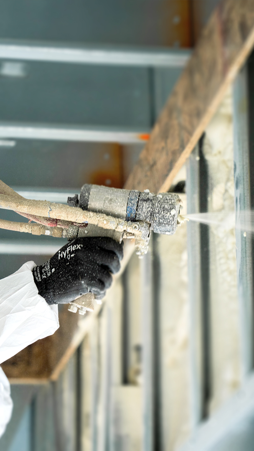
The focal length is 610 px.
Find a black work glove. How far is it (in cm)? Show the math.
Position in the image: (78, 269)
Opposite edges: (38, 289), (123, 245)
Span in pixels = √((123 − 38)² + (289 − 245)²) = 96 px
Real span ≈ 14.0 cm
Distance = focal length × real span ÷ span in pixels = 610 × 14.0 ÷ 96 = 89.0 cm
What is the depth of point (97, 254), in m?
0.896
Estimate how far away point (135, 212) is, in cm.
88.2
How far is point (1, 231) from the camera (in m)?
0.948
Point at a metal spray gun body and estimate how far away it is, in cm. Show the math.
Position in the image: (128, 220)
Opposite edges: (69, 306), (171, 193)
Span in pixels = √((171 − 69)² + (306 − 193)²) = 152 px
Real span ≈ 21.9 cm
Distance = focal length × real span ÷ span in pixels = 610 × 21.9 ÷ 152 = 87.9 cm
